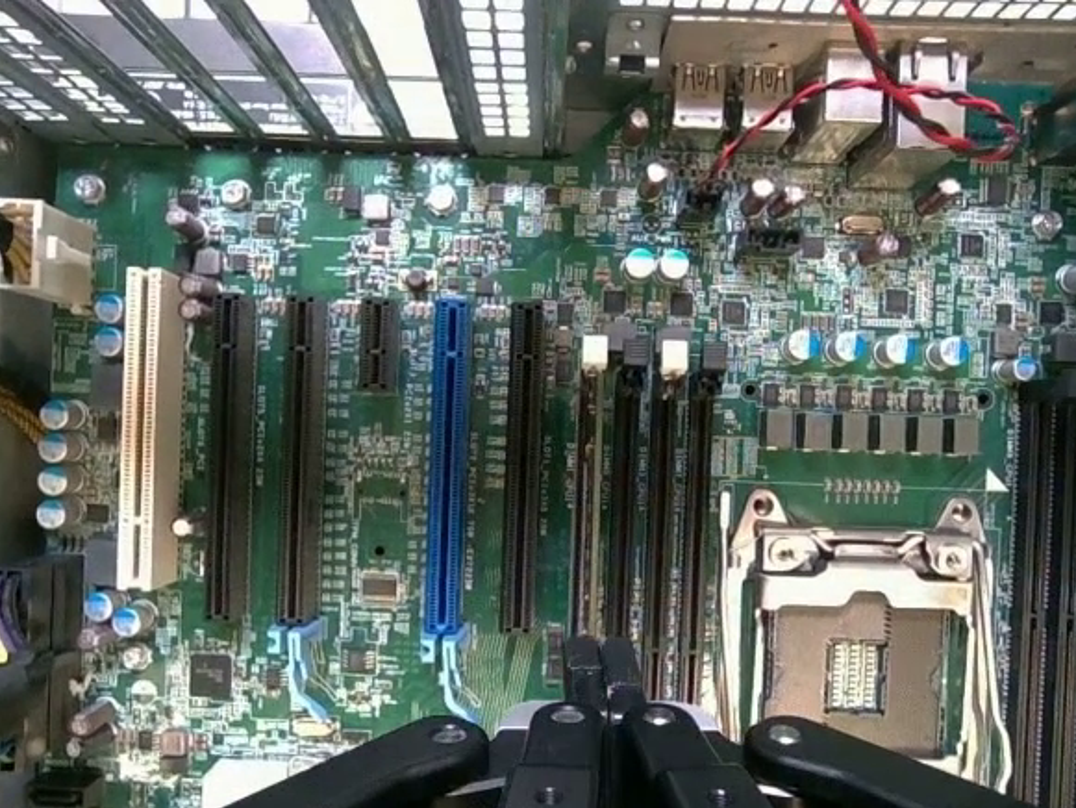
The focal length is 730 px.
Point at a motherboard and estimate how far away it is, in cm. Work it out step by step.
Location: (432, 417)
Edge pixels: (56, 498), (1017, 429)
Size in the image = √((1017 - 56)² + (498 - 429)²) = 963 px
True size ≈ 27.0 cm
Distance = focal length · true size / size in the image = 730 · 27.0 / 963 = 20.5 cm
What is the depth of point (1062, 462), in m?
0.201
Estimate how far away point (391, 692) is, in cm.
20.6
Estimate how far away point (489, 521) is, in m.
0.206
